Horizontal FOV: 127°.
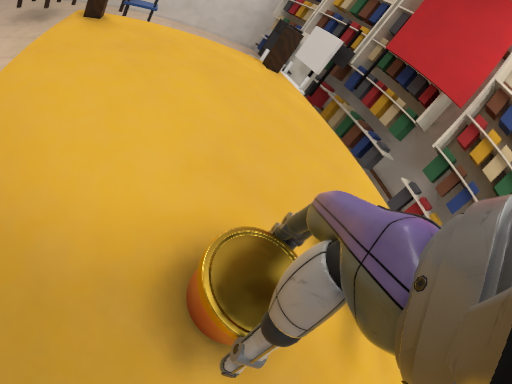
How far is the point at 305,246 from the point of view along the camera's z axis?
0.291m

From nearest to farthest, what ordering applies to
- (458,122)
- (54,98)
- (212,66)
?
(54,98) < (212,66) < (458,122)

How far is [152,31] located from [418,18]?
101.99 inches

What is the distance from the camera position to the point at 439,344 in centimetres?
2.7

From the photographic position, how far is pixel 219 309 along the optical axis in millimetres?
125

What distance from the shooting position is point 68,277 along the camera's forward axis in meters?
0.127

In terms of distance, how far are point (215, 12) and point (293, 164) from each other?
5.466 metres

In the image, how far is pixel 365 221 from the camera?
0.076 metres

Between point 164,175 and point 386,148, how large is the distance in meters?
2.594

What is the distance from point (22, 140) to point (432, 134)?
315.9 centimetres

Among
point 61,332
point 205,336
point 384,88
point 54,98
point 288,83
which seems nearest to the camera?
point 61,332

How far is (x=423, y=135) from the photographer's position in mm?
2239

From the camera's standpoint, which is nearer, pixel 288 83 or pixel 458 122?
pixel 288 83

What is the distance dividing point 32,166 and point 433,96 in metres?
2.779

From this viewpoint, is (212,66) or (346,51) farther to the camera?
(346,51)

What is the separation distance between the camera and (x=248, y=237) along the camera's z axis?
177mm

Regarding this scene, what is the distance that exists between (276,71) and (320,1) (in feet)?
12.275

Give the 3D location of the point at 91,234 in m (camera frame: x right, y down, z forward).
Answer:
(-0.140, 0.036, 0.159)

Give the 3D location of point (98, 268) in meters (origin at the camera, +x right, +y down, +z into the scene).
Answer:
(-0.125, 0.061, 0.147)

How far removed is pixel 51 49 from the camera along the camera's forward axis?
261 mm

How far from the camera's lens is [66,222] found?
0.150m

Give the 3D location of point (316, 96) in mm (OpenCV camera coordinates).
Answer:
(850, -1342, 2977)

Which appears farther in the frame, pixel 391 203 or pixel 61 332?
pixel 391 203
